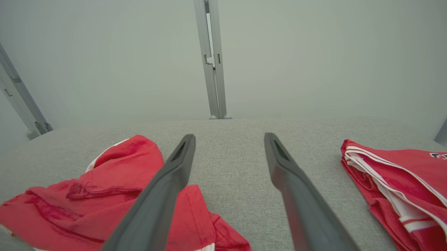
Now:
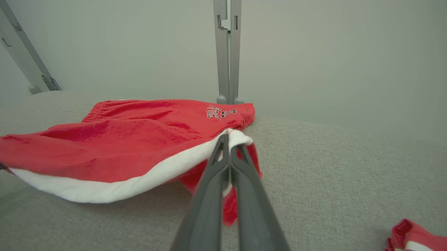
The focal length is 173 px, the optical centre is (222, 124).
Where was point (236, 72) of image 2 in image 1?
[223, 95]
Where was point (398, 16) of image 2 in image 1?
[327, 42]
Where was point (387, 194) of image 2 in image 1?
[339, 140]
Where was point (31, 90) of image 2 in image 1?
[29, 135]
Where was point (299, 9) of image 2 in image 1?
[262, 46]
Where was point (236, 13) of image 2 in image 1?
[218, 52]
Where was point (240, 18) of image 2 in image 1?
[221, 55]
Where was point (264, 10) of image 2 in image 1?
[238, 48]
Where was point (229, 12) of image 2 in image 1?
[212, 51]
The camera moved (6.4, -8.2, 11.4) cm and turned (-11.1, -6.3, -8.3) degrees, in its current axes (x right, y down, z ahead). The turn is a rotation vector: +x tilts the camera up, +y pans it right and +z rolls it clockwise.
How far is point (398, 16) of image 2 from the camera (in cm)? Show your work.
In image 1: (327, 42)
Lens distortion: too large to triangulate
Estimated depth ≈ 37.9 cm
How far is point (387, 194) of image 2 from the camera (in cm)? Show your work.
In image 1: (339, 140)
Lens distortion: too large to triangulate
Estimated depth ≈ 20.4 cm
